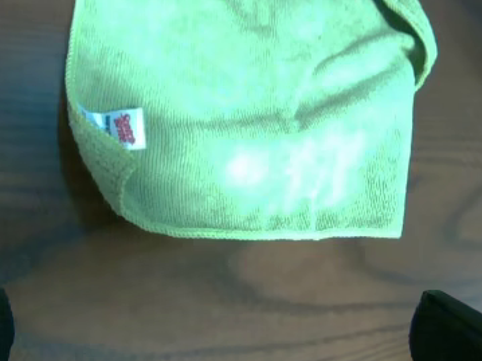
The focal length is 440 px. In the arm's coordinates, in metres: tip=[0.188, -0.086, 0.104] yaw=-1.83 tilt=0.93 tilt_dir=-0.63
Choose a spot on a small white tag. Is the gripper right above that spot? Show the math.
Small white tag: at (118, 122)
Spot straight below the gripper: (88, 321)
Error right in the image ≈ 0.002 m
Error up in the image ≈ 0.095 m
Image right, in the arm's axes = (cos(yaw), sin(yaw)) = (cos(-1.83), sin(-1.83)) = (-0.256, -0.967)
Image up, in the arm's axes = (-sin(yaw), cos(yaw)) = (0.967, -0.256)
Move = error right * image right + error up * image up = 0.002 * (-0.256, -0.967) + 0.095 * (0.967, -0.256) = (0.091, -0.026) m
Target = tip + move = (0.188, -0.086) + (0.091, -0.026) = (0.279, -0.112) m
Length of the move = sqrt(0.091^2 + (-0.026)^2) = 0.095 m
Lined up (within 0.02 m)? 0.095 >= 0.02, so no
